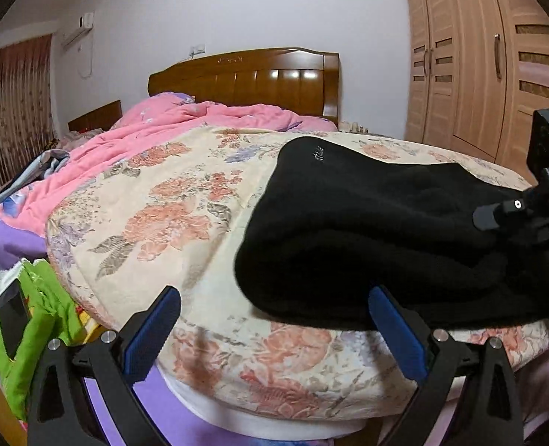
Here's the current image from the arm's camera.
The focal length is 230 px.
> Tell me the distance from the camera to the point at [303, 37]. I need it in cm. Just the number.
138.9
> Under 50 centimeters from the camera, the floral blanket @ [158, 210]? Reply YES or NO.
YES.
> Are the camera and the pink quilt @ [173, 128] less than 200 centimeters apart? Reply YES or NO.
YES.
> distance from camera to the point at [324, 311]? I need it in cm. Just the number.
12.7
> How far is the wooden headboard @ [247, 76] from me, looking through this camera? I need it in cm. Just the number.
155.7
